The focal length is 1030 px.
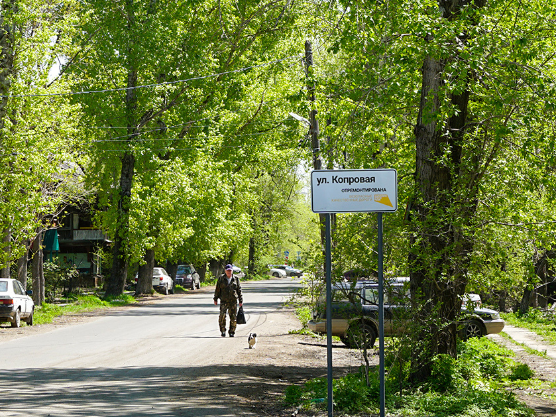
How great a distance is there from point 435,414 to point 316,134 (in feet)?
52.8

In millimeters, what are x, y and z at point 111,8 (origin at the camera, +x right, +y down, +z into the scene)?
(-6427, -7732, 39212)

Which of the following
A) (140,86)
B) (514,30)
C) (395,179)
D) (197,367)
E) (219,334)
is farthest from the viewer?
(140,86)

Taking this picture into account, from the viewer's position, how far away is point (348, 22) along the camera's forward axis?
14.0 metres

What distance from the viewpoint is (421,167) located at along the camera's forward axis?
1416 centimetres

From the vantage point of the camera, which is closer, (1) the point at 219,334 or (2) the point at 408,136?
(2) the point at 408,136

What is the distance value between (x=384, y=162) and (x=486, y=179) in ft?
7.15

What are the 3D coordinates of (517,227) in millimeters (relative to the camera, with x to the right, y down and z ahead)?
(3203, 254, 13911)

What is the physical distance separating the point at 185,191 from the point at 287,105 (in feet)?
19.6

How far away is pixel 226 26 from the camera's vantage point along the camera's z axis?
39.8m

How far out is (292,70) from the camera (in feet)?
147

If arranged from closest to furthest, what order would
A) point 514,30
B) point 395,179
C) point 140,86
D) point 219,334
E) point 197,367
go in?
point 395,179 < point 514,30 < point 197,367 < point 219,334 < point 140,86

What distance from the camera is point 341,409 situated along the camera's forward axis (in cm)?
1303

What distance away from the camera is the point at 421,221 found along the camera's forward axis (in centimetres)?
1357

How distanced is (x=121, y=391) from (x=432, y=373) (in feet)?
14.7

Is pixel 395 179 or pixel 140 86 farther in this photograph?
pixel 140 86

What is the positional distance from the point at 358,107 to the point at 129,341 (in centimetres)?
1198

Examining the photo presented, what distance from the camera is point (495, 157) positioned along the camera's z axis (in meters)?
14.3

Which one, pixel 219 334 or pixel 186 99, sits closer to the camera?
pixel 219 334

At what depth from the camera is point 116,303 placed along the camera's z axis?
152 feet

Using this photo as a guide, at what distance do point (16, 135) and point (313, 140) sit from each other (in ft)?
26.6

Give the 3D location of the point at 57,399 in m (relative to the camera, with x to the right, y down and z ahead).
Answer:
(-2.99, 2.58, 13.86)

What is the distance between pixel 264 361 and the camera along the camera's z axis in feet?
66.2
